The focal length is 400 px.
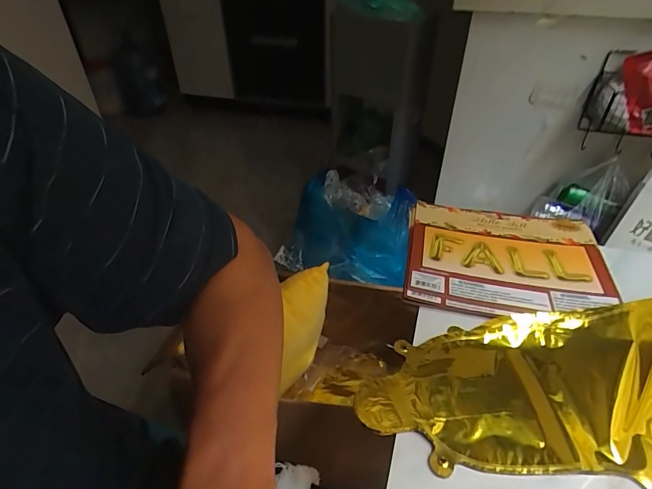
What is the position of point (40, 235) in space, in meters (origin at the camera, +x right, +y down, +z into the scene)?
(-0.149, -0.005, 0.207)

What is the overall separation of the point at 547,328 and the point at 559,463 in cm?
11.5

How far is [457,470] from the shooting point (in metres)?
0.26

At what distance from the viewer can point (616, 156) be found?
798mm

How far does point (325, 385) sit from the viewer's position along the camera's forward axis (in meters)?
0.92

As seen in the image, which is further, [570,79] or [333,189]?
[333,189]

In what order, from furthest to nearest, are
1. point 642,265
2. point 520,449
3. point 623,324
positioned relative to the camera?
point 642,265 → point 623,324 → point 520,449

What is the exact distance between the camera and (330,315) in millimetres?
936

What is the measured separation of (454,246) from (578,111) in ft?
1.97

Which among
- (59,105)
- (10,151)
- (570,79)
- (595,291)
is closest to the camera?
(10,151)

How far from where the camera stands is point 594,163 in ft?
2.81

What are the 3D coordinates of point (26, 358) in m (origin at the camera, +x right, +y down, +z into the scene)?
(-0.170, 0.065, 0.225)

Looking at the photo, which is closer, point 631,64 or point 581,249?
point 581,249

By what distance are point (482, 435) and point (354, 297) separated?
23.42 inches

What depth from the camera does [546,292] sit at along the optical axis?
14.84 inches

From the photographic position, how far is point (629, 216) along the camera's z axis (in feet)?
2.46

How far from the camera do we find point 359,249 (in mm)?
1032

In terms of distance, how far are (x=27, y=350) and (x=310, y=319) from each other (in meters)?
0.59

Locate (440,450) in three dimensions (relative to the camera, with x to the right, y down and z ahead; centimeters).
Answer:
(7.8, 14.0, 26.9)

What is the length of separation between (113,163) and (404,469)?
0.27 metres

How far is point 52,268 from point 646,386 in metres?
0.42

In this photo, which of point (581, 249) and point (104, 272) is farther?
point (581, 249)

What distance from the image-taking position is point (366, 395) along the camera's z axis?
0.977 feet
